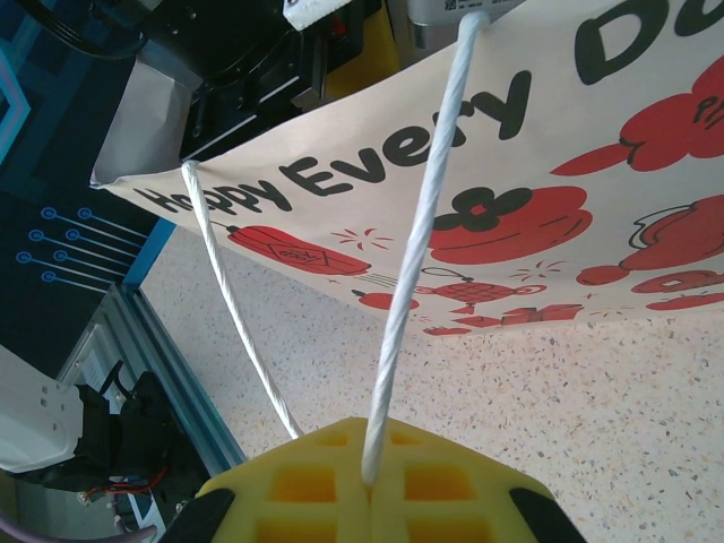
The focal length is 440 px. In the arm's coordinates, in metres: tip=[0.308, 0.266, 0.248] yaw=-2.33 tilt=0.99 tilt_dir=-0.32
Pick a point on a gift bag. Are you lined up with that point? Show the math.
Gift bag: at (582, 206)
Going straight down, the gripper lands at: (578, 453)
Offset right in the picture: about 0.046 m
Offset up in the picture: about 0.064 m
Picture right, in the arm's axes = (cos(yaw), sin(yaw)) = (cos(-2.33), sin(-2.33)) = (-0.688, -0.725)
Picture up, in the arm's axes = (-sin(yaw), cos(yaw)) = (0.725, -0.688)
Move = offset right * picture right + offset up * picture up = 0.046 * (-0.688, -0.725) + 0.064 * (0.725, -0.688) = (0.015, -0.077) m
Target = tip + move = (0.308, 0.266) + (0.015, -0.077) = (0.323, 0.189) m
Length of the move = sqrt(0.015^2 + (-0.077)^2) = 0.078 m
Lined up (within 0.02 m)? 0.078 >= 0.02, so no
